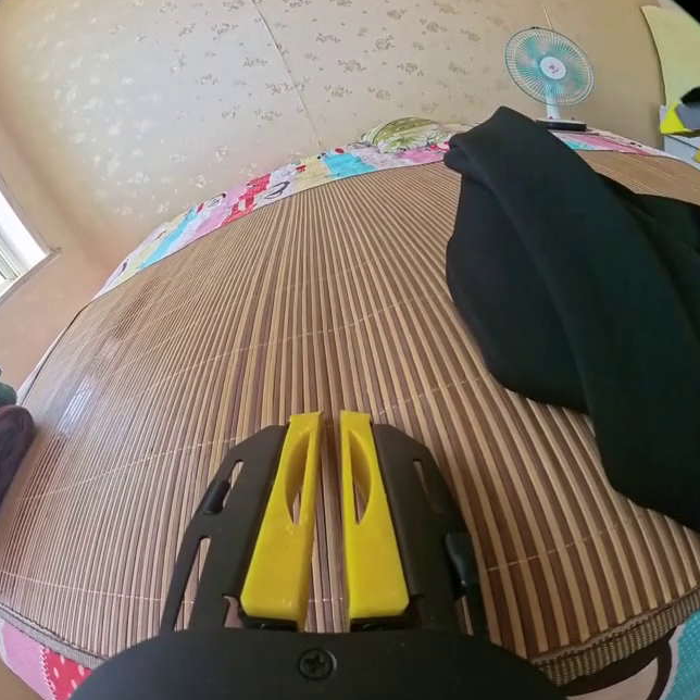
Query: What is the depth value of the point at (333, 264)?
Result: Approximately 37.5 cm.
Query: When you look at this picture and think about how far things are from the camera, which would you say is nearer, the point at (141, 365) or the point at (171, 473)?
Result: The point at (171, 473).
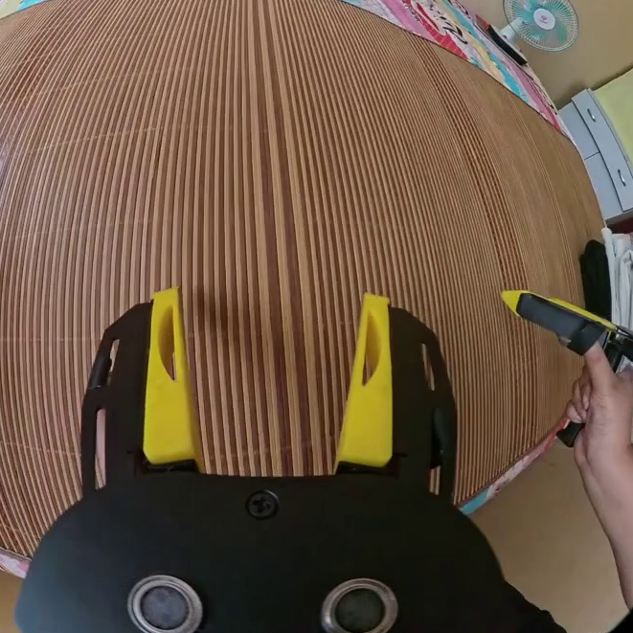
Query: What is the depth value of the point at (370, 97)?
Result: Approximately 30.9 cm.
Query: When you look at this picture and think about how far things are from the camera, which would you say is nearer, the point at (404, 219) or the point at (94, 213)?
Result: The point at (94, 213).
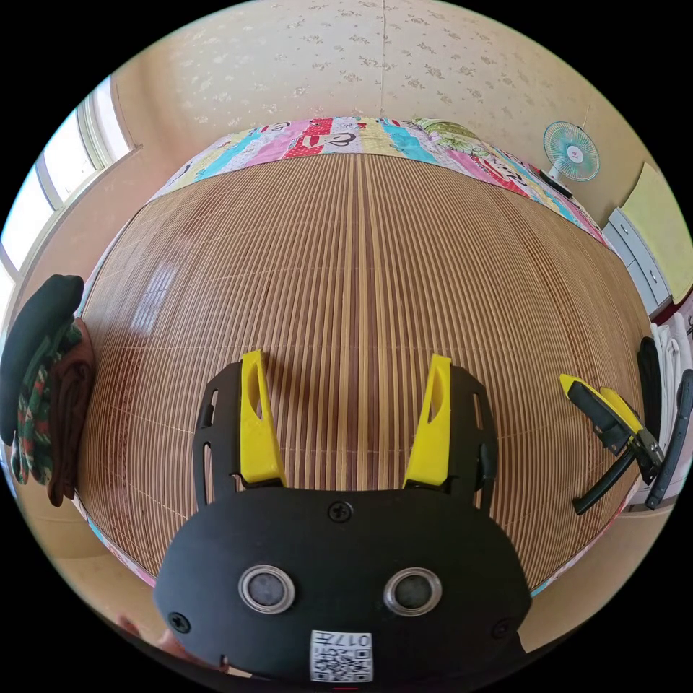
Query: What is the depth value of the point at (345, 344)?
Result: Approximately 20.4 cm.
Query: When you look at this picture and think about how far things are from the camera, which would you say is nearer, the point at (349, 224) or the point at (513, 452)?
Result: The point at (513, 452).
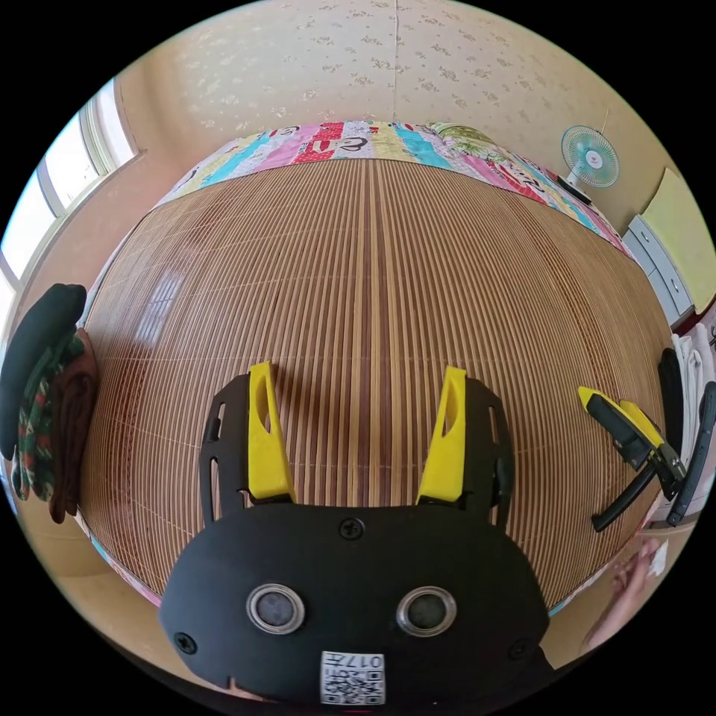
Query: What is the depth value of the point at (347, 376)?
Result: Approximately 19.6 cm.
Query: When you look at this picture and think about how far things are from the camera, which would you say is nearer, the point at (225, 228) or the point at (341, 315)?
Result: The point at (341, 315).
